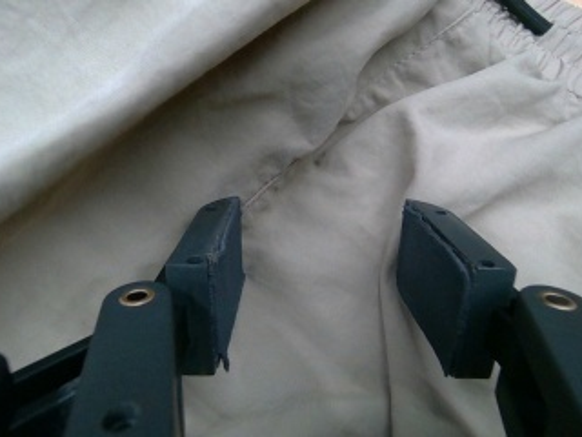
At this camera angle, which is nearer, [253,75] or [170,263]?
[170,263]

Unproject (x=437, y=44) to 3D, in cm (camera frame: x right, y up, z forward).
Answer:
(6.4, 7.6, 17.1)

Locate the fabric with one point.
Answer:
[86,110]

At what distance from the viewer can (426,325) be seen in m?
0.090

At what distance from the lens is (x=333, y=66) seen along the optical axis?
0.141 m

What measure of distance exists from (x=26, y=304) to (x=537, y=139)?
179 millimetres

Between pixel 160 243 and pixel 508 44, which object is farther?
pixel 508 44

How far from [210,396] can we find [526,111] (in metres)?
0.160

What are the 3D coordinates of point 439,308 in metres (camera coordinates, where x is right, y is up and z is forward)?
(0.031, -0.019, 0.084)

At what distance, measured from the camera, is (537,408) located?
0.062 metres

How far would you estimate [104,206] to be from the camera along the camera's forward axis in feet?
0.391

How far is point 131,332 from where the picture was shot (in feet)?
0.200

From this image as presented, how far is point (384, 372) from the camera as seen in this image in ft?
0.357

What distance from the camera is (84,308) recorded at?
0.350 ft

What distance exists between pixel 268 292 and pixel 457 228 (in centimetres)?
6.2

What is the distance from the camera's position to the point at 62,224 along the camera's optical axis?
0.372ft

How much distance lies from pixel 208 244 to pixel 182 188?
5.1cm

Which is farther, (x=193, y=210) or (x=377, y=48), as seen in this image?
(x=377, y=48)
